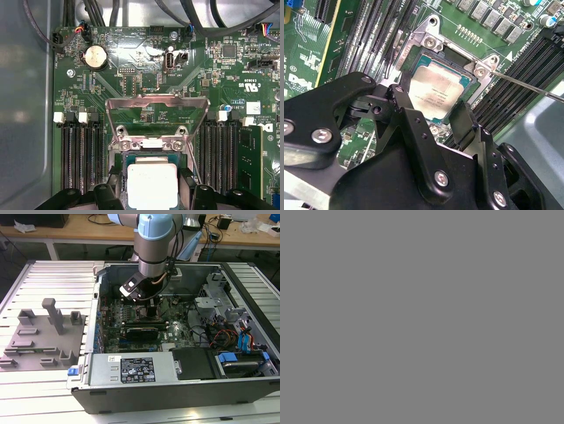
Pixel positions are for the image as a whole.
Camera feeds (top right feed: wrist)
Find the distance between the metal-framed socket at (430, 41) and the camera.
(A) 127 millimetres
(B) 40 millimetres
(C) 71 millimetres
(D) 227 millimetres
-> A
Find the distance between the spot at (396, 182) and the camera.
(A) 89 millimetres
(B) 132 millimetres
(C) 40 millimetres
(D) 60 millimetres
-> D
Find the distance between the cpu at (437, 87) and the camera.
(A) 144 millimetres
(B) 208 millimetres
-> A
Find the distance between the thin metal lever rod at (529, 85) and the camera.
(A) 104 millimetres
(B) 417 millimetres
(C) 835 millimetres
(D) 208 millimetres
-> A
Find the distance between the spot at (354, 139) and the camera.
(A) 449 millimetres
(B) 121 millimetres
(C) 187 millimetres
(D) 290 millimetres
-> C
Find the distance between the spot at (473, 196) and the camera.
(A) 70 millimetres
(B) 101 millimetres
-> A
